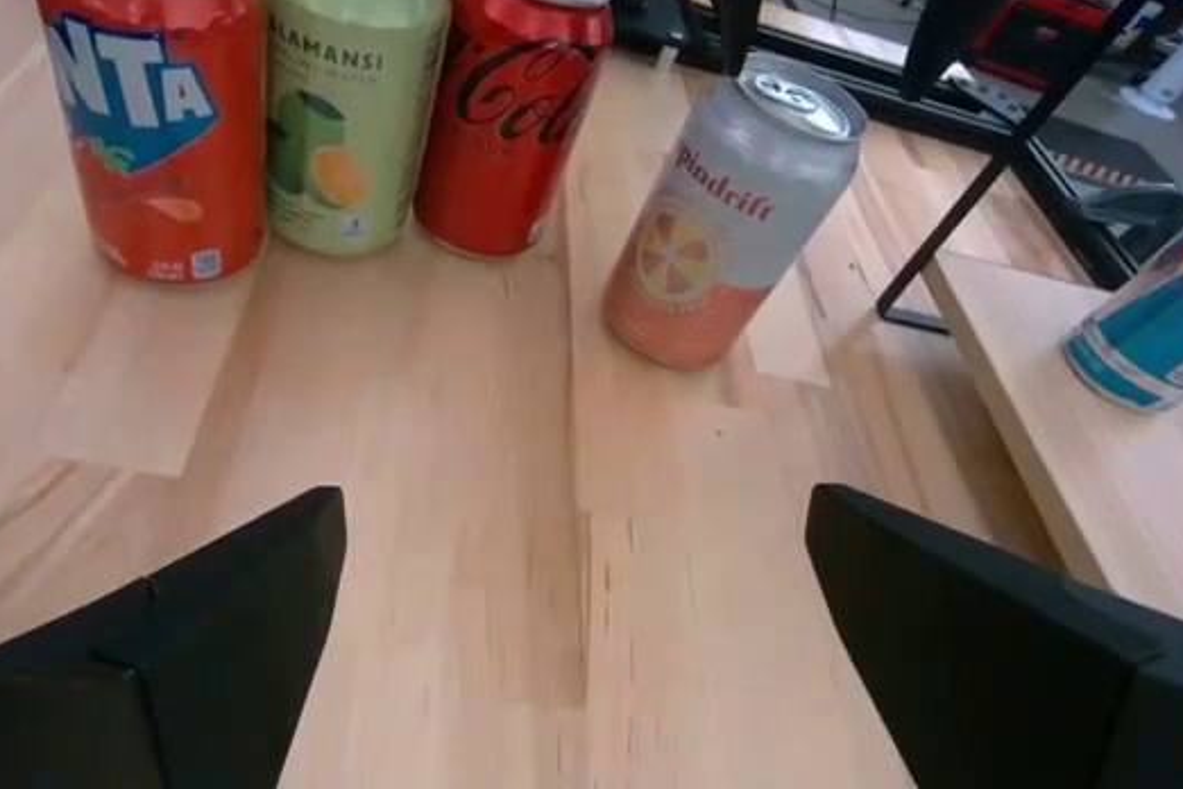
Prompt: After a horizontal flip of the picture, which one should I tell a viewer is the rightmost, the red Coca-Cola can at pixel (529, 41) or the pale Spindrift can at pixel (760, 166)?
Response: the red Coca-Cola can

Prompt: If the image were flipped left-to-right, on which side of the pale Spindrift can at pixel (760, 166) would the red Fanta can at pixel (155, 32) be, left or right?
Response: right

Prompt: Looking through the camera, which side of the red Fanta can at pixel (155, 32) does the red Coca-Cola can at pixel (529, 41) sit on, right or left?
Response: right

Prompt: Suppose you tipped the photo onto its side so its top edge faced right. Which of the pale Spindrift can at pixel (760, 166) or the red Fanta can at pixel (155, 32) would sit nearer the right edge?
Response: the red Fanta can

